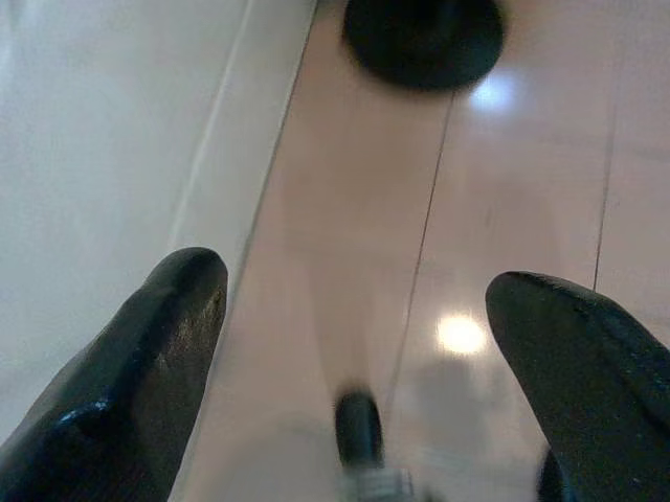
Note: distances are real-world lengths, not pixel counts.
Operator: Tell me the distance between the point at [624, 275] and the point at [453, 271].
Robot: Approximately 26.3 cm.
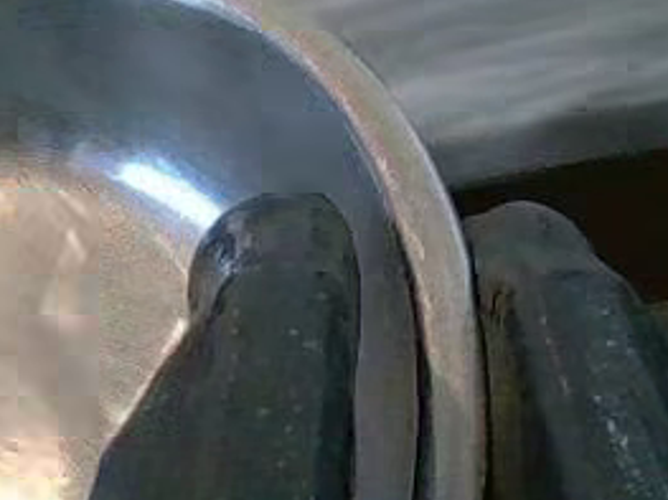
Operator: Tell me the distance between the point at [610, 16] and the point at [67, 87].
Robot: Approximately 17.3 cm.
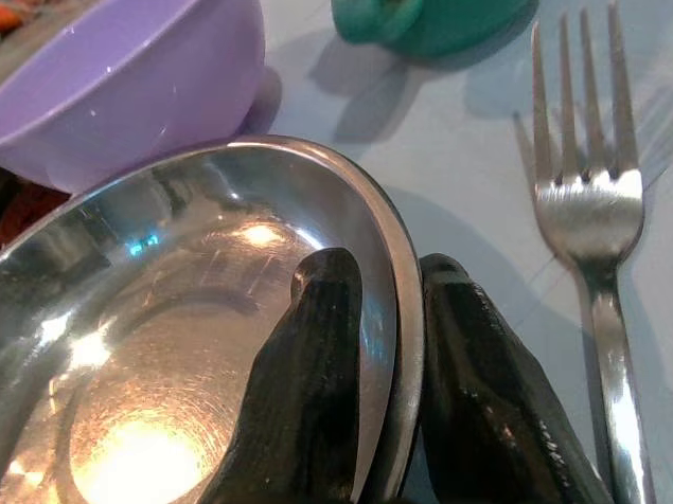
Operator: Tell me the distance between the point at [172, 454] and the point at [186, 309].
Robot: Approximately 5.0 cm.
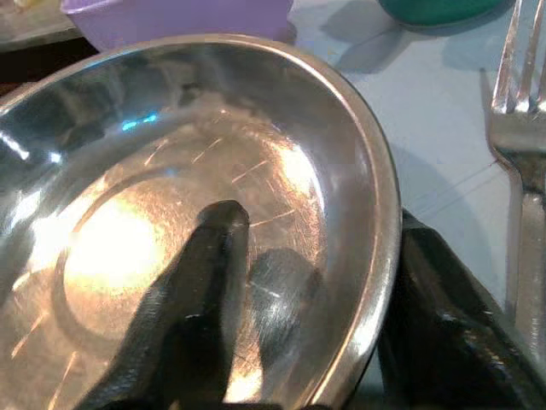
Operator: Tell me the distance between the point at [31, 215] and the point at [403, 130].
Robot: Approximately 16.4 cm.
